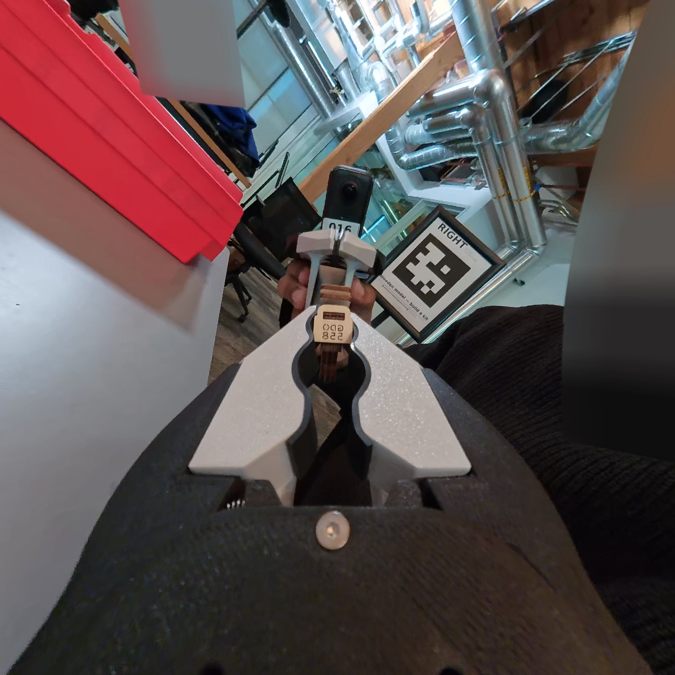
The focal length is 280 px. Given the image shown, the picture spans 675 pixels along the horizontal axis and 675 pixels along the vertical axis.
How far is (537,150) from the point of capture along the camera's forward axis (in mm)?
2241

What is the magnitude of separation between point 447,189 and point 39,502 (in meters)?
4.263

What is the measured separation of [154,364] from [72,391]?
0.058 m

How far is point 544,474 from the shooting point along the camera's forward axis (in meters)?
0.210

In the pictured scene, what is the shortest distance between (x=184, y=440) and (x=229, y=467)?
1.5cm

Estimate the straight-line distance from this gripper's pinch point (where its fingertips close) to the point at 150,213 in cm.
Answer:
29.3

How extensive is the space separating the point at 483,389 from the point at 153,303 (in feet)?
1.073

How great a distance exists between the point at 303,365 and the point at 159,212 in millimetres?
325

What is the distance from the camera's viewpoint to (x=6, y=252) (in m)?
0.167

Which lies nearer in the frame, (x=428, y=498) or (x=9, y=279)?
(x=428, y=498)

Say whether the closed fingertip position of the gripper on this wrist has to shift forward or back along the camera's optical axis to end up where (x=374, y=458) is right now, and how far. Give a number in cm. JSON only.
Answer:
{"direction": "back", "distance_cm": 8.2}

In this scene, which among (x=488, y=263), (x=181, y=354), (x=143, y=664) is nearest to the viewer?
(x=143, y=664)

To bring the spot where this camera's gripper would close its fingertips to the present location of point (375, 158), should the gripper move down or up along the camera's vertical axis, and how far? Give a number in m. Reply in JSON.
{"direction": "up", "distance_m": 3.070}

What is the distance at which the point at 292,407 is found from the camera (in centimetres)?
7.9

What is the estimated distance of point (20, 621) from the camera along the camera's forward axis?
8.4cm

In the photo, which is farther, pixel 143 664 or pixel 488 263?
pixel 488 263

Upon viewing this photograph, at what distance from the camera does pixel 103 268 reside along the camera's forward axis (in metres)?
0.228

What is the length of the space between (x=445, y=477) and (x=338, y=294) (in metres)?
0.090

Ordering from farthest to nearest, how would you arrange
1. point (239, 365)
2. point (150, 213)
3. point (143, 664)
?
point (150, 213) → point (239, 365) → point (143, 664)

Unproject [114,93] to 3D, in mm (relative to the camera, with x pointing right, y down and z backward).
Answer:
(-202, -220, -256)

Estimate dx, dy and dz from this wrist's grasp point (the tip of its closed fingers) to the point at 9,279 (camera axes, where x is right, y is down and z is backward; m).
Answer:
(-0.182, -0.018, -0.004)

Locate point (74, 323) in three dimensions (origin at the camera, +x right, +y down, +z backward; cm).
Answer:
(-15.8, -0.8, -17.0)

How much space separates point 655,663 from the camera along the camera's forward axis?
13.1 centimetres

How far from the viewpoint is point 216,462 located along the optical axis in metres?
0.065

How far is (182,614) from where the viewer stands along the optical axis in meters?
0.041

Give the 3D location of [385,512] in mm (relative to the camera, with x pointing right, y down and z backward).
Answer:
(9, 33, -53)
